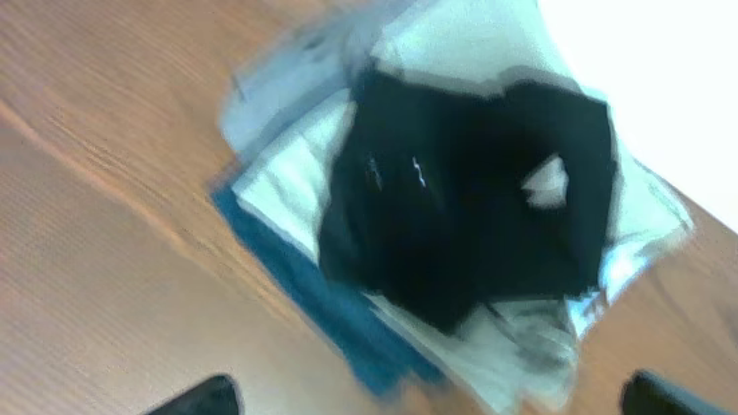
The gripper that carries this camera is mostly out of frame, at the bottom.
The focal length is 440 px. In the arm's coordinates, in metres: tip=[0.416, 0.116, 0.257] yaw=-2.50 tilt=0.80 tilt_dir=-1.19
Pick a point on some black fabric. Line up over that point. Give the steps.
Black fabric: at (435, 238)
Going straight down, the gripper lands at: (341, 382)
Error right in the image ≈ 0.051 m
Error up in the image ≈ 0.094 m
Image right, in the arm's axes = (cos(yaw), sin(yaw)) = (cos(-2.50), sin(-2.50)) = (-0.801, -0.598)
Image up, in the arm's axes = (-sin(yaw), cos(yaw)) = (0.598, -0.801)
Move = error right × image right + error up × image up = 0.051 × (-0.801, -0.598) + 0.094 × (0.598, -0.801) = (0.015, -0.106) m
Target = tip + move = (0.416, 0.116) + (0.015, -0.106) = (0.431, 0.010) m
Length of the move = √(0.015² + (-0.106)²) = 0.107 m
Lined up before the move (within 0.02 m)? 0.107 ≥ 0.02, so no
